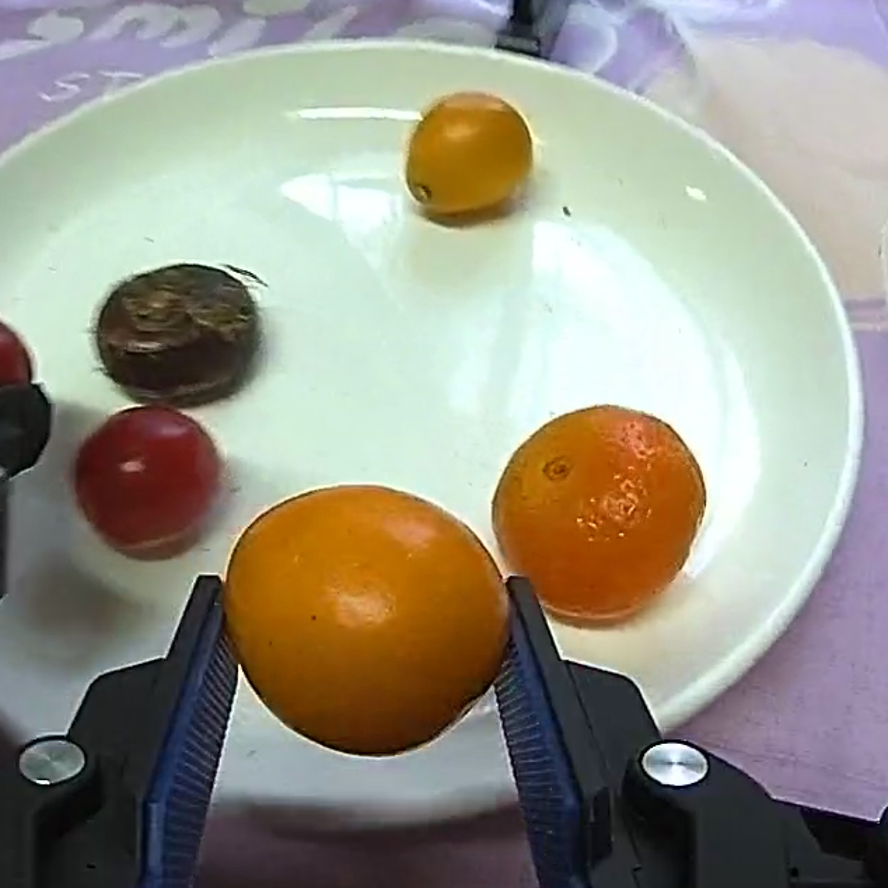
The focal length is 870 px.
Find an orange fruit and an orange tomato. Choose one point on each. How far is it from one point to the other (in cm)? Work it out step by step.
Orange fruit: pixel (364, 614), depth: about 9.7 cm
Orange tomato: pixel (467, 151), depth: about 24.8 cm
Difference across the image: about 9.9 cm
Depth difference = 24.8 - 9.7 = 15.1 cm
Total distance = sqrt(difference across the image^2 + depth difference^2) = sqrt(9.9^2 + 15.1^2) = 18.1 cm
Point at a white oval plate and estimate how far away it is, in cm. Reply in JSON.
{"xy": [653, 279], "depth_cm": 24.3}
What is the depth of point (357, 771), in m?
0.14
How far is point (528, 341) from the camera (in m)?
0.23
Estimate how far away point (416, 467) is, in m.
0.21
